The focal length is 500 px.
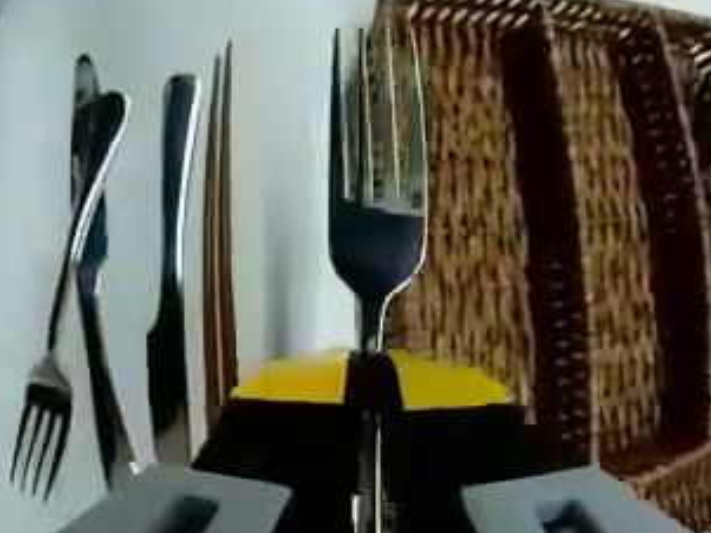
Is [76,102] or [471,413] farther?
[76,102]

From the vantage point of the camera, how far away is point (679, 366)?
9.20 inches

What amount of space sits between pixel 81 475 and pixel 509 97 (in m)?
0.288

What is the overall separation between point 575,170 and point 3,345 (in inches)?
10.93

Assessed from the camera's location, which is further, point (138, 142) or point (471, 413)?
point (138, 142)

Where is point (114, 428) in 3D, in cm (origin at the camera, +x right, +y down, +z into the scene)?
(-10.9, 8.1, 20.6)

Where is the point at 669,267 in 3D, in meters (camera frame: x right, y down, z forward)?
(0.171, 0.010, 0.239)

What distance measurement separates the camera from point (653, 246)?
250 mm

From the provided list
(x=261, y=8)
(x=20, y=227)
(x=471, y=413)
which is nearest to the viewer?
(x=471, y=413)

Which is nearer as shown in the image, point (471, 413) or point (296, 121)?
point (471, 413)

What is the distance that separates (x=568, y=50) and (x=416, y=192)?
0.620 feet

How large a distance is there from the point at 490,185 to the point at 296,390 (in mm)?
173

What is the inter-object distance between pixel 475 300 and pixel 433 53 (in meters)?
0.127

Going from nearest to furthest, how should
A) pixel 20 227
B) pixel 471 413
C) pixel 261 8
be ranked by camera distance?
pixel 471 413
pixel 20 227
pixel 261 8

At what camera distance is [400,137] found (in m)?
0.133

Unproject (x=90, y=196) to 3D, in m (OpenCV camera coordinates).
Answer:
(-0.124, -0.026, 0.211)

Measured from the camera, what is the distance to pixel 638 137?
0.250 metres

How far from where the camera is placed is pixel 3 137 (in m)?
0.203

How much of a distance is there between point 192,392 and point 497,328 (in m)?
0.142

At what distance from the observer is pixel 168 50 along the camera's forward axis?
221 millimetres

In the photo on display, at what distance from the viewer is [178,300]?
21.5 centimetres

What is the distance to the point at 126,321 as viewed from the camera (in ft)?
0.691

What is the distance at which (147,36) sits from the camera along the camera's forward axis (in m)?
0.220
